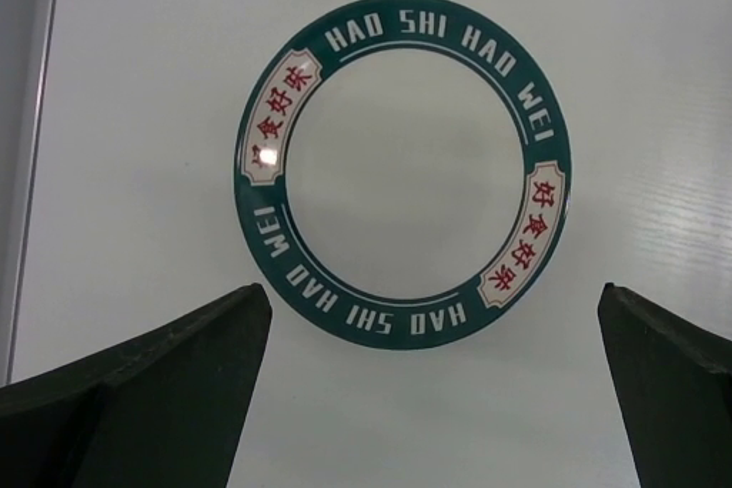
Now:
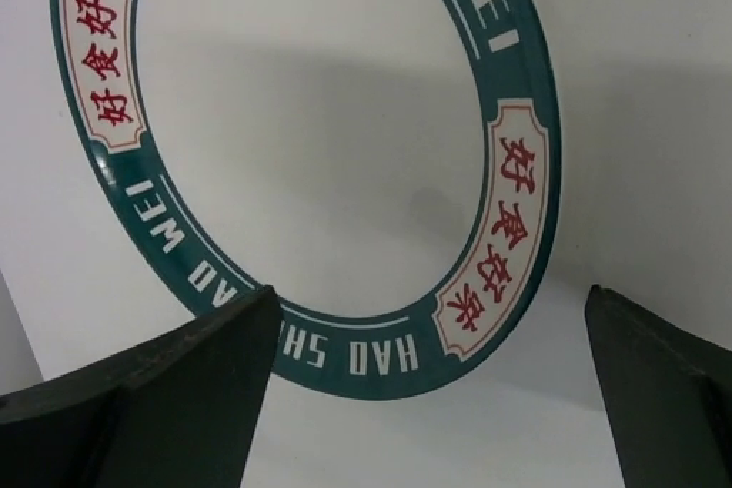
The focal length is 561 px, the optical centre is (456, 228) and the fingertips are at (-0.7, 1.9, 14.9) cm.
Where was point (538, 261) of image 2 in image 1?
[553, 241]
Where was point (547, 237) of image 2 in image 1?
[559, 227]
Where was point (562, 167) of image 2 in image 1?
[570, 193]
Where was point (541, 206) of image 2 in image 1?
[557, 212]
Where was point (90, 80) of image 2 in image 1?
[257, 137]
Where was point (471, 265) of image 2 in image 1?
[507, 253]
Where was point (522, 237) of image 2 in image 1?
[544, 230]
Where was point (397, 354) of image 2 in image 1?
[449, 316]
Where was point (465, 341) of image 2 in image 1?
[502, 296]
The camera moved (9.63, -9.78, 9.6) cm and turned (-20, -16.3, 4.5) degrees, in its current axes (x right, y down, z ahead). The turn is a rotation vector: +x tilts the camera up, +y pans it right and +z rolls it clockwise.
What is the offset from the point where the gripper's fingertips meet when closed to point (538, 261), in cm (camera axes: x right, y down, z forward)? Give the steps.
In image 1: (553, 241)
Lens distortion: small
Corrected for the turn = (553, 241) rotated by (20, 16.3, -4.5) degrees = (737, 12)
Parallax in y = 12 - 261 = -249 px
Pixels from centre = 12 - 228 = -216 px
Depth = (focal length · move down - pixels from centre · move ahead) / parallax = (561 · (-9.78) - (-216) · 9.6) / (-249) = (-5486.58 - (-2073.6)) / (-249) = -3412.98 / (-249) = 13.7 cm
Right of the camera = (x - centre x) · depth / focal length = (538 - 456) · 13.7 / 561 = 2.0 cm
Down from the camera = (y - centre y) · depth / focal length = (261 - 228) · 13.7 / 561 = 0.8 cm
From the fingertips = (right, down, depth) - fingertips = (2.0, 0.8, 13.7) - (-0.7, 1.9, 14.9) = (2.7, -1.1, -1.2) cm
Between the fingers? maybe
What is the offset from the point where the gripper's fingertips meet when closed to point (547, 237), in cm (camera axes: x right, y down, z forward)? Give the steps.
In image 1: (559, 227)
Lens distortion: small
Corrected for the turn = (559, 227) rotated by (20, 16.3, -4.5) degrees = (745, -7)
Parallax in y = -7 - 237 = -244 px
Pixels from centre = -7 - 228 = -235 px
Depth = (focal length · move down - pixels from centre · move ahead) / parallax = (561 · (-9.78) - (-235) · 9.6) / (-244) = (-5486.58 - (-2256)) / (-244) = -3230.58 / (-244) = 13.2 cm
Right of the camera = (x - centre x) · depth / focal length = (547 - 456) · 13.2 / 561 = 2.1 cm
Down from the camera = (y - centre y) · depth / focal length = (237 - 228) · 13.2 / 561 = 0.2 cm
From the fingertips = (right, down, depth) - fingertips = (2.1, 0.2, 13.2) - (-0.7, 1.9, 14.9) = (2.8, -1.7, -1.7) cm
Between the fingers? no
